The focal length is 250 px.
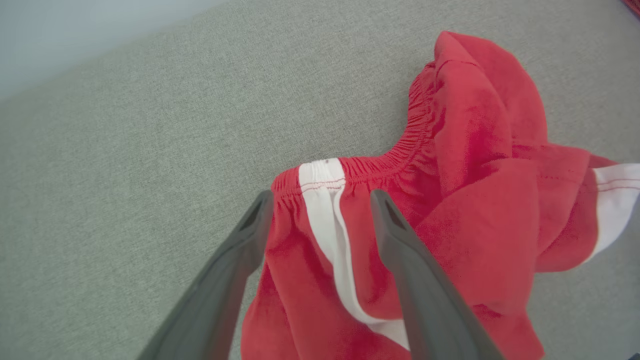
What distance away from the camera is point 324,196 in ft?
0.51

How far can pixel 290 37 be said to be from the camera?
226mm

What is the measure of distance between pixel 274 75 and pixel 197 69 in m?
0.08

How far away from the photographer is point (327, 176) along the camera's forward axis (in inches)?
6.37

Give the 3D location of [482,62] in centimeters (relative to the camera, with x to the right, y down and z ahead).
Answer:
(10.8, -8.5, 15.6)

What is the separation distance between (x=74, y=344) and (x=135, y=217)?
0.343ft

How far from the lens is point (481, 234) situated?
0.338 feet

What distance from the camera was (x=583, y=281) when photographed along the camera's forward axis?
6.96 inches

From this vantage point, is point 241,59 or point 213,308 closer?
point 213,308

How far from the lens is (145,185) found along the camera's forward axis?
0.19 metres

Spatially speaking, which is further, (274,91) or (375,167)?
(274,91)

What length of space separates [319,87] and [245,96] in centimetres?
6.5

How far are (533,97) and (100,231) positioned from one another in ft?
1.08

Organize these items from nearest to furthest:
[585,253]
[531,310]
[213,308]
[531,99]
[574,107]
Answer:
[213,308], [585,253], [531,99], [531,310], [574,107]

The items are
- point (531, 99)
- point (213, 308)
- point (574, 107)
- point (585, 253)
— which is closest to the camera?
point (213, 308)

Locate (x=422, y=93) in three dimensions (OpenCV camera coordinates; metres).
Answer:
(0.075, -0.072, 0.176)

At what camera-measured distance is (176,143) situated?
20.0 cm

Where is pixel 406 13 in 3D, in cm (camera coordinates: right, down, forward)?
(8.3, -17.2, 22.8)

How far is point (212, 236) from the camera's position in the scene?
0.18m

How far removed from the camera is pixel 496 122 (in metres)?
0.12

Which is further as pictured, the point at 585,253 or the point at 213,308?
the point at 585,253

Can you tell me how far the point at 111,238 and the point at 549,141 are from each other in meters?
0.36

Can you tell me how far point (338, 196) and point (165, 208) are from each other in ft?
0.45
